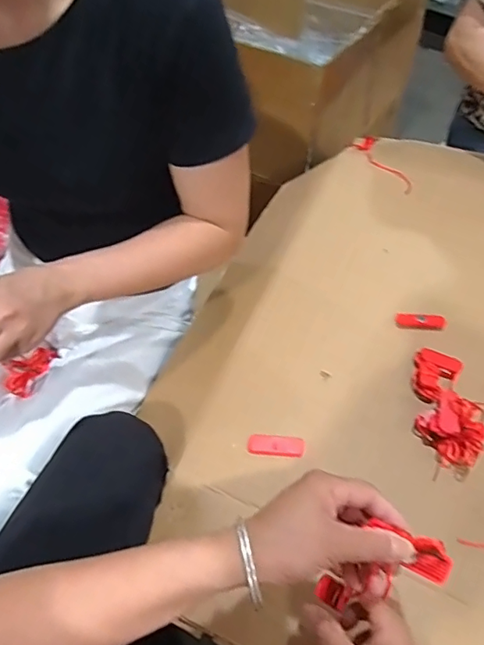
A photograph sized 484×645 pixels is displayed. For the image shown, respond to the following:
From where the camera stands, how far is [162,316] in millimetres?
761

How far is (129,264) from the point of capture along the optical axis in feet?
1.732

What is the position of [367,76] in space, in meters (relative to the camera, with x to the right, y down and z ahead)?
(0.265, -0.520, 1.077)

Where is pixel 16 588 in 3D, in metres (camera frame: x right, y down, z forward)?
(-0.144, 0.170, 0.325)

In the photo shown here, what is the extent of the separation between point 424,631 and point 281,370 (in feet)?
0.976

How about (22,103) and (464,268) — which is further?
(464,268)

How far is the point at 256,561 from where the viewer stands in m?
0.324

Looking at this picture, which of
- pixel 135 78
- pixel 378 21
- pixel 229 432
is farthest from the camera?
pixel 378 21

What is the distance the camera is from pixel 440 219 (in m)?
0.764

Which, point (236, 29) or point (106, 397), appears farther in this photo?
point (236, 29)

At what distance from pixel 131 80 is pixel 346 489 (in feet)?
1.256

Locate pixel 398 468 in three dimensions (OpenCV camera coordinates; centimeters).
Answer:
(16.7, 15.6, 54.5)

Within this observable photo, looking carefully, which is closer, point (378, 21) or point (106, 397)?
point (106, 397)

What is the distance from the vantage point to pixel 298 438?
0.568 meters

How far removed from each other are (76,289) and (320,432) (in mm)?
302

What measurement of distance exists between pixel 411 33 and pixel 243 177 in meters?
0.912

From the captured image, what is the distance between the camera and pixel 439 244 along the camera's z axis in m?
0.736

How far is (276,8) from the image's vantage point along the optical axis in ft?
4.786

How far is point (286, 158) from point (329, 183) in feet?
0.602

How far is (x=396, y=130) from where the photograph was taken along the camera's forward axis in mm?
1386

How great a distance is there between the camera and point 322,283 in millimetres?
700

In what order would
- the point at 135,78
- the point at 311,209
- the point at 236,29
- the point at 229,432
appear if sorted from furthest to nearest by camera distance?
1. the point at 236,29
2. the point at 311,209
3. the point at 229,432
4. the point at 135,78

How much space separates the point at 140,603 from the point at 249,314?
1.395 ft
